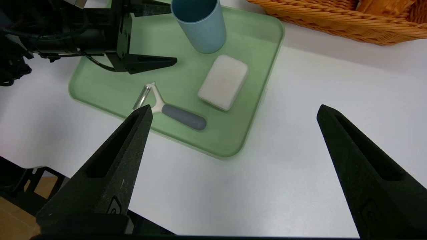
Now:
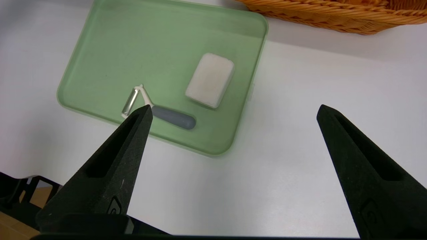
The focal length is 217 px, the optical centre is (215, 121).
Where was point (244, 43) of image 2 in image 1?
[259, 46]
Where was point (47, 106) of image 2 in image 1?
[58, 98]
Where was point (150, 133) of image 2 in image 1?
[161, 132]
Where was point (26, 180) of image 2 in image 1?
[31, 169]
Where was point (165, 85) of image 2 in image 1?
[177, 84]
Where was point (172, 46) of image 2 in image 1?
[187, 45]
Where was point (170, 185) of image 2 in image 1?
[178, 185]
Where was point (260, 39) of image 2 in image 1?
[275, 43]
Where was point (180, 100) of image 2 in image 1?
[192, 100]
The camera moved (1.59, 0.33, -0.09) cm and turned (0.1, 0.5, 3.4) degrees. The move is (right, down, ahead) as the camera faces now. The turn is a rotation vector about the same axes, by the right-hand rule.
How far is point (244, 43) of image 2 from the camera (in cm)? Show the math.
Match in image 1: (259, 46)
Lens distortion: small
Corrected for the turn = (259, 46) rotated by (-0.1, -0.5, -3.4) degrees = (253, 44)
Shift in x = 253 − 244 = 9 px, too small to triangulate
Estimated depth ≈ 39.4 cm
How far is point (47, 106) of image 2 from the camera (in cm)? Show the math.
Match in image 1: (58, 98)
Lens distortion: small
Corrected for the turn = (58, 98) rotated by (-0.1, -0.5, -3.4) degrees = (54, 108)
Shift in x = 54 − 47 = 7 px, too small to triangulate
Estimated depth ≈ 45.4 cm
